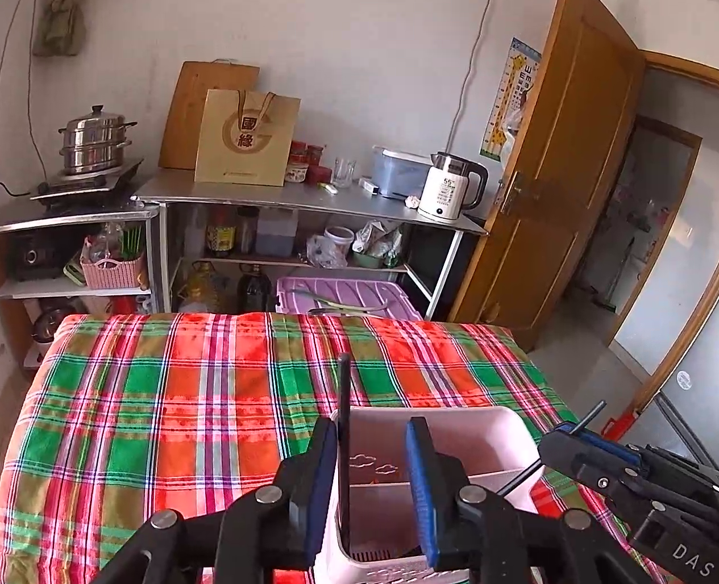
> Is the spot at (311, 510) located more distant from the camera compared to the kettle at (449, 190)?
no
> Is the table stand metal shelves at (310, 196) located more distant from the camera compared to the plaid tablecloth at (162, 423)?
yes
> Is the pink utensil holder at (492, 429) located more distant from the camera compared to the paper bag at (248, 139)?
no
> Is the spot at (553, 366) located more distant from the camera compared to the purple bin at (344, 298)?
yes
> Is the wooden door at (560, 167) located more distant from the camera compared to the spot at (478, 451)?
yes
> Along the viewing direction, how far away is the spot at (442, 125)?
About 1457 millimetres.
